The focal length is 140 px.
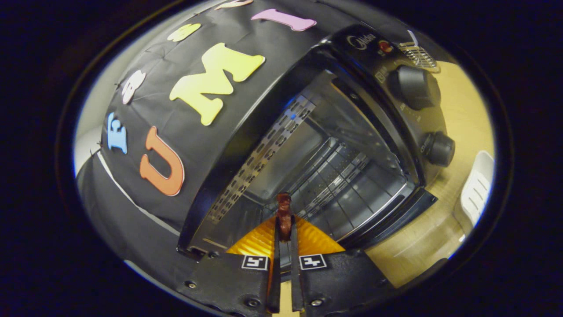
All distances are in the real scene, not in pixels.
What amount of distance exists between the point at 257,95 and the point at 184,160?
363 mm

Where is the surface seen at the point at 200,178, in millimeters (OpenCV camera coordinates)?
(-303, 74, 456)

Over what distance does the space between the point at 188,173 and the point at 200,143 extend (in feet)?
0.452

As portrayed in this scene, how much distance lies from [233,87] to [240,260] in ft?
1.577

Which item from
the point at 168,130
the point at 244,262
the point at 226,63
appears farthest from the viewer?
the point at 168,130

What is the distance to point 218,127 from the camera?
1.380 feet

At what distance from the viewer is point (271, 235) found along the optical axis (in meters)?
0.093

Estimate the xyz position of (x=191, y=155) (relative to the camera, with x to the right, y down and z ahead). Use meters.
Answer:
(-0.330, -0.025, 0.432)

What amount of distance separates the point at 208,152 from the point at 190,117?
6.43 inches

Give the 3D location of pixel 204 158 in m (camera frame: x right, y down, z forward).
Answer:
(-0.279, -0.011, 0.448)

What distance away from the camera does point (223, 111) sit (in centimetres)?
40.4

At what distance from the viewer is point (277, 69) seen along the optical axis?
1.176ft

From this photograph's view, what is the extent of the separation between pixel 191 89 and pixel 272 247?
0.563 meters

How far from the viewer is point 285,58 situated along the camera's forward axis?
0.341 m

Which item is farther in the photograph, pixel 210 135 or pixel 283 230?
pixel 210 135

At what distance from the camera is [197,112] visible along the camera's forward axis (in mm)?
399

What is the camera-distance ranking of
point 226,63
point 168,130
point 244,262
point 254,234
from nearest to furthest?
point 244,262 → point 254,234 → point 226,63 → point 168,130

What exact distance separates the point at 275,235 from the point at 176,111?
1.853 ft

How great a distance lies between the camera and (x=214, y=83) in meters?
0.366

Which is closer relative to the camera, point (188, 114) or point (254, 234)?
point (254, 234)

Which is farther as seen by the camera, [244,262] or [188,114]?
[188,114]

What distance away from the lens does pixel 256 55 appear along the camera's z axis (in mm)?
335

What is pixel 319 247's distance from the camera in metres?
0.076
